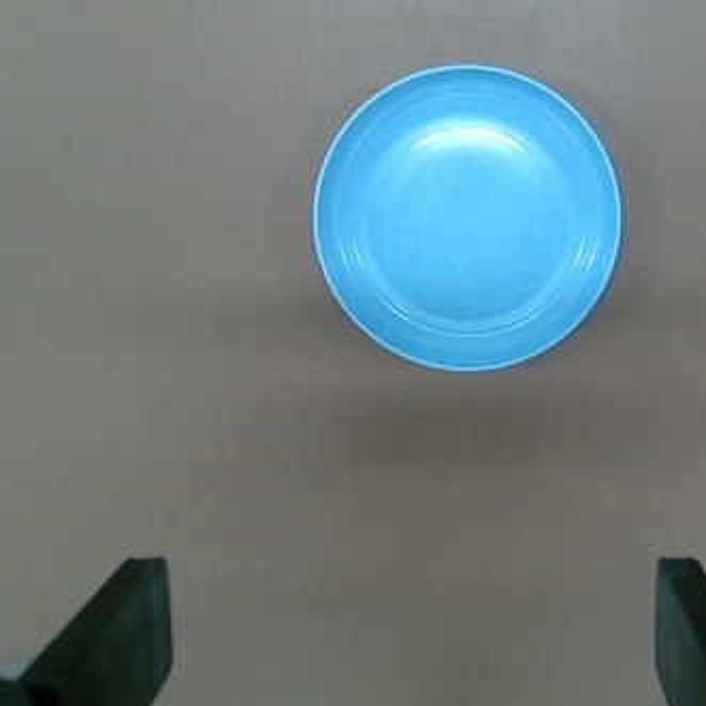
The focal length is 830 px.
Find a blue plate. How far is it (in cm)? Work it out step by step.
Position in the image: (466, 220)
Opposite edges: (315, 231), (621, 205)
Size in pixels = sqrt((621 - 315)**2 + (231 - 205)**2) = 307 px
Physical size ~ 19.9 cm
Distance = focal length * physical size / size in pixels = 830 * 19.9 / 307 = 53.8 cm
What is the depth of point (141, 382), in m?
0.58
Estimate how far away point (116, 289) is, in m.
0.57
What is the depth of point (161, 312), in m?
0.57
